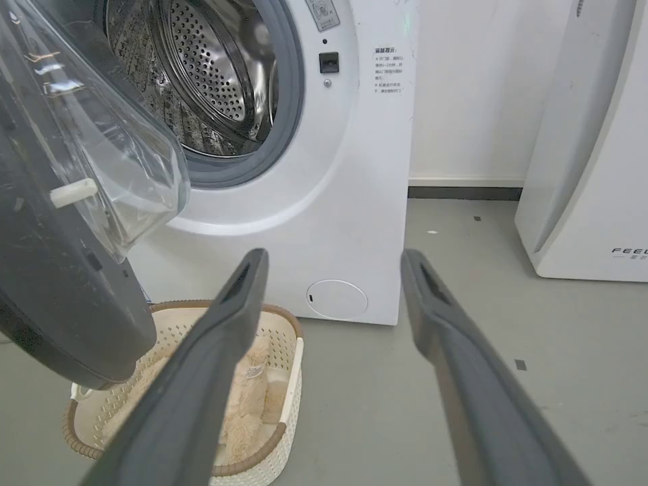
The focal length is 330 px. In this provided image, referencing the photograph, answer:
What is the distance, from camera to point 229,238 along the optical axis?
1.834 ft

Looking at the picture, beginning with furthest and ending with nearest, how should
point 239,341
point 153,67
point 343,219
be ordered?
point 153,67, point 343,219, point 239,341

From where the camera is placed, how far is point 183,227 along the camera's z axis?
1.855 ft

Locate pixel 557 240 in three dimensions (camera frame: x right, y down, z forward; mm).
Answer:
(457, -5, 632)

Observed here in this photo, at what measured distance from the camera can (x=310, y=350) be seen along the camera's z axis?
0.633 m

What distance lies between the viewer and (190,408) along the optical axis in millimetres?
61

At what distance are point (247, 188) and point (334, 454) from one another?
421mm

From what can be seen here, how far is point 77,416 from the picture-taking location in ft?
1.377

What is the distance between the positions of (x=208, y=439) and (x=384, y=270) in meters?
0.489

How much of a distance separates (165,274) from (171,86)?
0.450m

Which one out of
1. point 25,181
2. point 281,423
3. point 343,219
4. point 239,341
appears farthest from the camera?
point 343,219

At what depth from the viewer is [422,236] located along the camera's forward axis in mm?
875

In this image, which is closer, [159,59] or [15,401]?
[15,401]

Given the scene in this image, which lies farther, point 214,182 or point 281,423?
point 214,182

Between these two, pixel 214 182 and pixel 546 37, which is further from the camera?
pixel 546 37

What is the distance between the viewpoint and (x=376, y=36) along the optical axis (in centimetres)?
33.8

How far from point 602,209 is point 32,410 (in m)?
1.089

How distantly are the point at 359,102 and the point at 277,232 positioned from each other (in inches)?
9.41

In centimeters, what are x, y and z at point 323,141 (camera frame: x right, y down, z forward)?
(0.0, -13.5, 43.9)

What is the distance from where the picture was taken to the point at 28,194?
5.67 inches

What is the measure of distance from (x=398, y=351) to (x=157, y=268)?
19.16 inches

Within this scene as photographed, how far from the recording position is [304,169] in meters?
0.469

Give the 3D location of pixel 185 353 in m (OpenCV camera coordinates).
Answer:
(-0.030, 0.024, 0.072)
